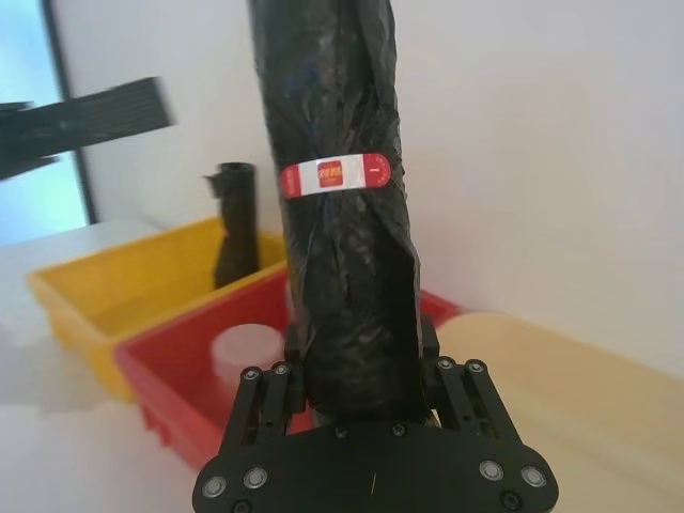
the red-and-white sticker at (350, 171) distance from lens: 11.8 cm.
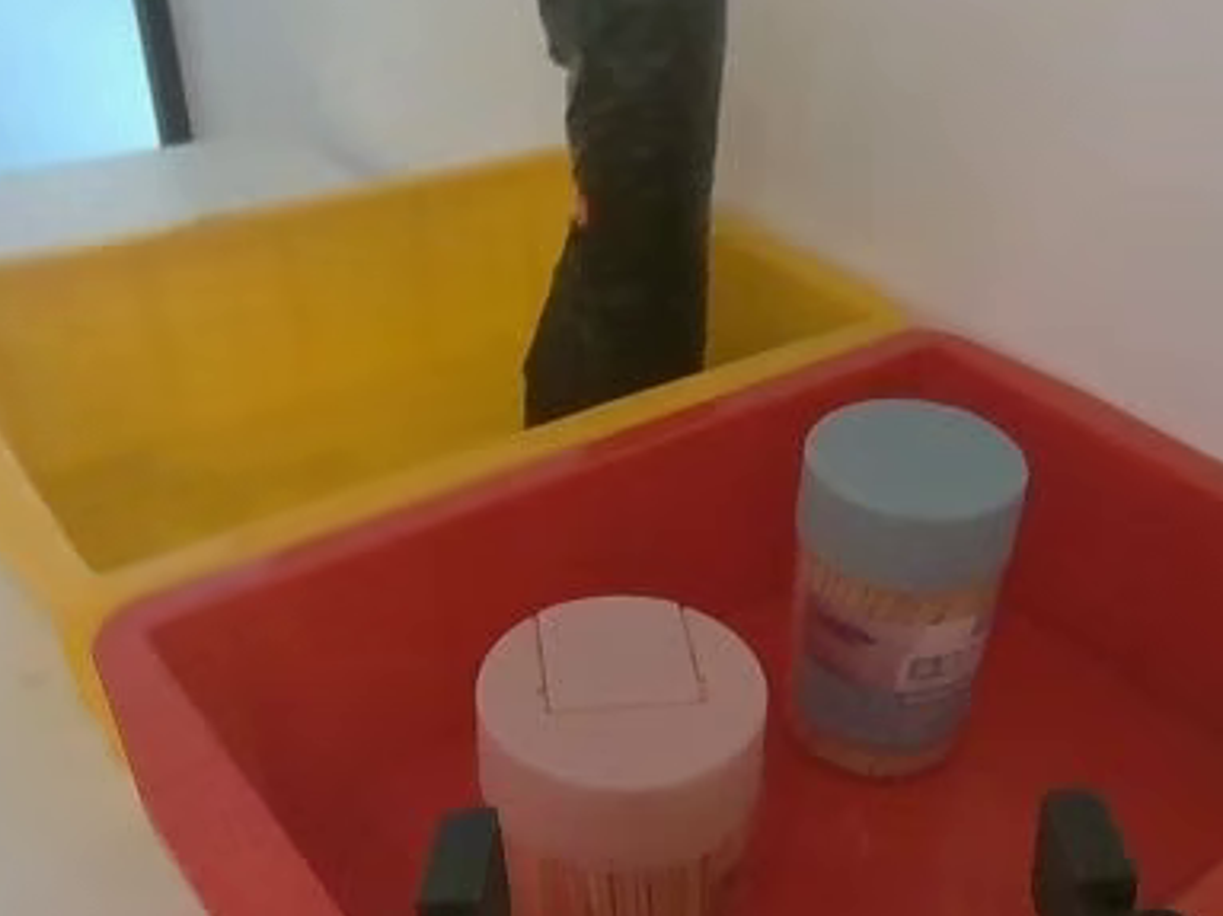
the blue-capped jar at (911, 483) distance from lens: 26.5 cm.
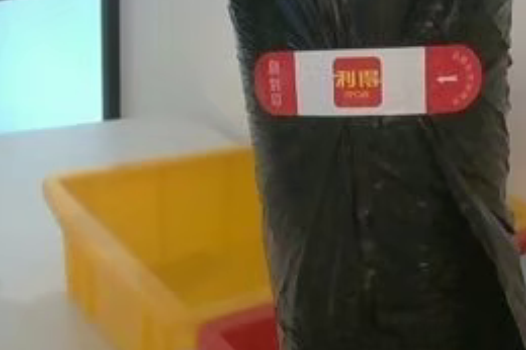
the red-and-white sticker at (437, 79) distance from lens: 11.4 cm.
